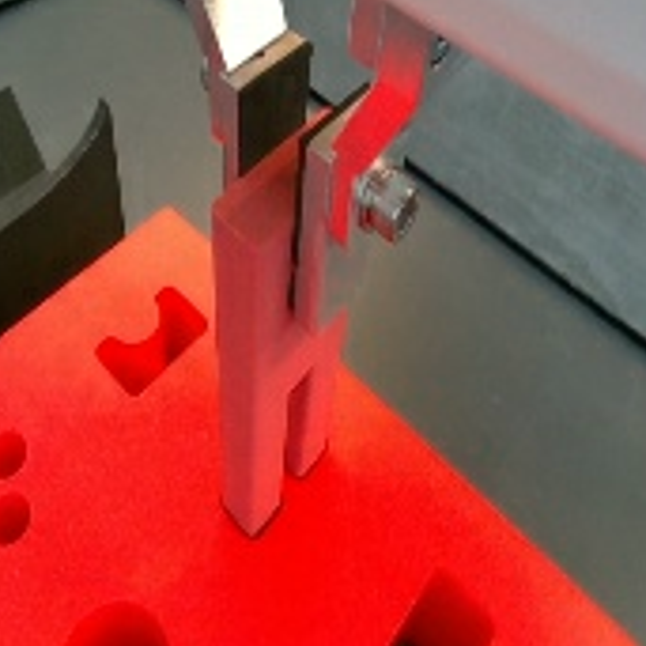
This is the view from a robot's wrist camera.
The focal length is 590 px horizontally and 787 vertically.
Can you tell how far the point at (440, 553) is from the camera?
0.203 meters
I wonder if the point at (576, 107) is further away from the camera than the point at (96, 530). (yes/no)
no
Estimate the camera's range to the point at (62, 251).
0.276 meters
